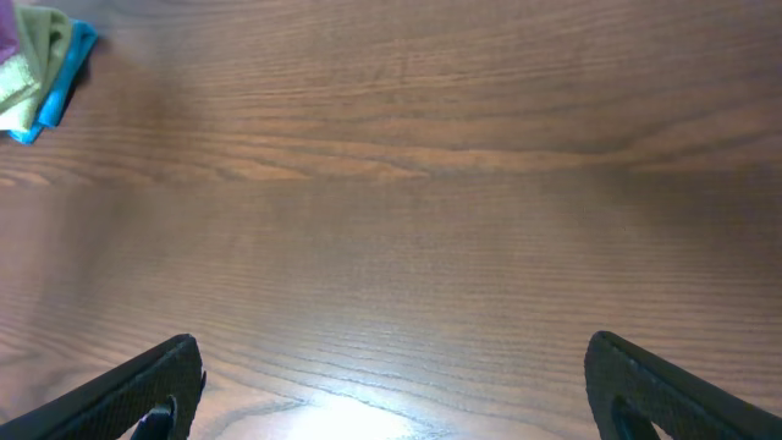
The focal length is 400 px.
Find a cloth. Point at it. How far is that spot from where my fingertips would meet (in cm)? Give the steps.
Where the fingertips would meet: pixel (386, 364), depth ≈ 9.5 cm
Cloth: pixel (86, 36), depth ≈ 48.5 cm
Ahead = object depth - fingertip depth = 48.5 - 9.5 = 39.0 cm
Right of the fingertips ≈ -37.2 cm
Down from the fingertips ≈ -26.0 cm
Total distance = √(ahead² + right² + down²) = √(39.0² + (-37.2)² + (-26.0)²) = 59.8 cm
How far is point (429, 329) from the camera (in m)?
0.285
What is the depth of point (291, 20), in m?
0.398
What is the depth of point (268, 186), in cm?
36.0
